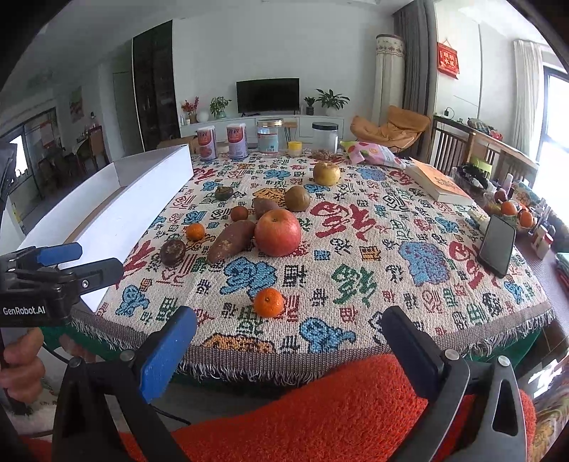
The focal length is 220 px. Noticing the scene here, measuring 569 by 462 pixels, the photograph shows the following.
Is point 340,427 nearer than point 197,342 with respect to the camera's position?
Yes

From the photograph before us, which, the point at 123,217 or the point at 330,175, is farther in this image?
the point at 330,175

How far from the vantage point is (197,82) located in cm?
236.6

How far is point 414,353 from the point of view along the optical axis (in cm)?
7.1

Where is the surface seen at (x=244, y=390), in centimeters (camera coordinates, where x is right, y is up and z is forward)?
(-5.0, -17.0, 21.1)

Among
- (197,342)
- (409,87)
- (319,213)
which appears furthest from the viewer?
(409,87)

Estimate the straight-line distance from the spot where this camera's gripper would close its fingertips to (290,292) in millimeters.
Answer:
139

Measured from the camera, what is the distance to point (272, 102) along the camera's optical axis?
8.430ft

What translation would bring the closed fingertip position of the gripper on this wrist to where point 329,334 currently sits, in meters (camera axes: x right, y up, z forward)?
(0.044, -0.060, 0.091)

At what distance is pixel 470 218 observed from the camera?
40.5 centimetres

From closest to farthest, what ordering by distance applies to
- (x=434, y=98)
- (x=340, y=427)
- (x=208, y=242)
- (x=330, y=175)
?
(x=340, y=427)
(x=208, y=242)
(x=330, y=175)
(x=434, y=98)

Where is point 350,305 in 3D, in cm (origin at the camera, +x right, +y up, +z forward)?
(7.5, -7.3, 24.8)

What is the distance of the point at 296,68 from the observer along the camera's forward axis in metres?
2.265

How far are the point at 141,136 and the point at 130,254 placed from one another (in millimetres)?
3701

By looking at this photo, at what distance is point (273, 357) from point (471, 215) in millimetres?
523

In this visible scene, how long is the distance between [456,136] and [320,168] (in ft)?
6.788

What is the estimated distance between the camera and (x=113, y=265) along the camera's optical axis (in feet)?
0.384

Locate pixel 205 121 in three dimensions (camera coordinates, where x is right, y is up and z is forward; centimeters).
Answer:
(-121.2, 181.7, 269.7)

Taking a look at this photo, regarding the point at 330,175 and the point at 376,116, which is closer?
the point at 330,175

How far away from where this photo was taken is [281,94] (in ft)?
8.174

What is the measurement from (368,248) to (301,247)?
0.107 m

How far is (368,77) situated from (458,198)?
2897mm

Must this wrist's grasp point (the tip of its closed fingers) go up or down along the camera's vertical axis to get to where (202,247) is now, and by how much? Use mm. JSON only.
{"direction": "up", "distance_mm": 32}

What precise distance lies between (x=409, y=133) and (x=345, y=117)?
1.181 metres

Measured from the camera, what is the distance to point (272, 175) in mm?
556

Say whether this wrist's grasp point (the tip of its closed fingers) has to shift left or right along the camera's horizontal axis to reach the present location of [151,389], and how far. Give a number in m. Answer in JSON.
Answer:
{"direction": "left", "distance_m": 0.050}

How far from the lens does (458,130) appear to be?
1.477 meters
